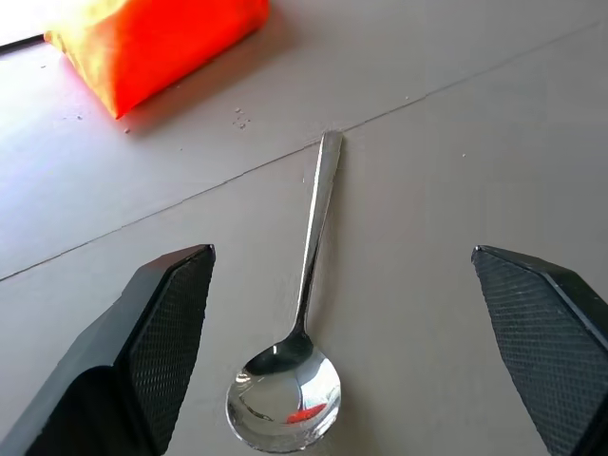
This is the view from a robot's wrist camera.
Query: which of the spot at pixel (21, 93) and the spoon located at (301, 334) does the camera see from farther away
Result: spot at pixel (21, 93)
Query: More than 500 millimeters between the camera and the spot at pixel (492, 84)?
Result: no
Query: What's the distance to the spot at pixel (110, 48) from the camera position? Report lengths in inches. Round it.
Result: 10
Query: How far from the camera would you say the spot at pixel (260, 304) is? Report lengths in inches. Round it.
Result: 7
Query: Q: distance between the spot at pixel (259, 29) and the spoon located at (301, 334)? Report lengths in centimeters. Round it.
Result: 27
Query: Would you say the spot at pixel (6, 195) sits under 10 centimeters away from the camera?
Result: no
